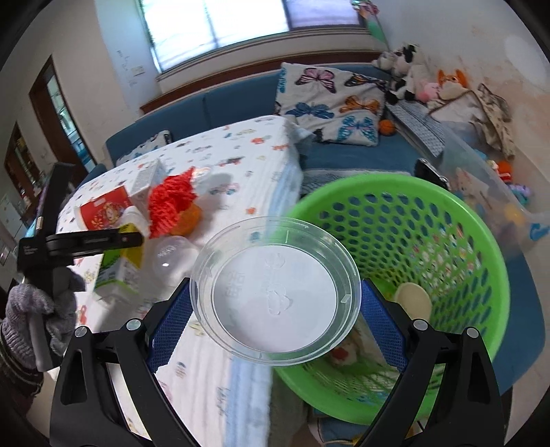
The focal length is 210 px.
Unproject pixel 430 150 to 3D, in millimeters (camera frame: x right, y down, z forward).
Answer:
(591, -272, 623)

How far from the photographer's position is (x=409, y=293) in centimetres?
26.3

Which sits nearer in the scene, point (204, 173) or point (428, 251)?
point (428, 251)

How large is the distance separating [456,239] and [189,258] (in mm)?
331

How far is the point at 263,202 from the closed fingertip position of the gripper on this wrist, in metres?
0.155

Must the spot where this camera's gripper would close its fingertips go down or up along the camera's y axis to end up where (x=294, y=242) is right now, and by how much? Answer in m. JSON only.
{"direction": "up", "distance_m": 0.024}

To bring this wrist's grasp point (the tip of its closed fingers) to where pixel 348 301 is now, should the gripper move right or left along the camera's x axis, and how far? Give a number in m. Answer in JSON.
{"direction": "right", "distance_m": 0.038}

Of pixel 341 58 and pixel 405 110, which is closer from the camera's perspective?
pixel 405 110

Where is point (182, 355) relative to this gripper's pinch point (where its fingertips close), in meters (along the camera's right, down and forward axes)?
(-0.088, 0.087, 0.024)

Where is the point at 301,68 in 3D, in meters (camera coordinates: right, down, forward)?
(0.133, -0.813, 0.905)

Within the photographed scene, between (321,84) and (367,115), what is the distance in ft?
0.925

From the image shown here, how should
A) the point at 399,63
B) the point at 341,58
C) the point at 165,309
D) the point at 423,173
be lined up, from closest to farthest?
the point at 165,309 → the point at 423,173 → the point at 399,63 → the point at 341,58

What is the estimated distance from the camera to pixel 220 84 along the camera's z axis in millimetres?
1221

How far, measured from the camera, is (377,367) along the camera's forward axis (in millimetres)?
193

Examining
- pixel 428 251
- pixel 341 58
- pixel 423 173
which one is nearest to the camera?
pixel 428 251

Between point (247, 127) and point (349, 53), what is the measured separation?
1230 mm

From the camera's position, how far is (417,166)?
2.059ft

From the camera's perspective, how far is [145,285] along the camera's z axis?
0.713 ft

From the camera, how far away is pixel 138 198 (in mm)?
262

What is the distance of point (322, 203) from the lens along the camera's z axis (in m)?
0.241

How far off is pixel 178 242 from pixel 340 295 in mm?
195

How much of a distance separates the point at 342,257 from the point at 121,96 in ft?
6.403

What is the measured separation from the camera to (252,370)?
0.138 metres

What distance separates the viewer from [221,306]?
0.108 m

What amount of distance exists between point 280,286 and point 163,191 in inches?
7.71
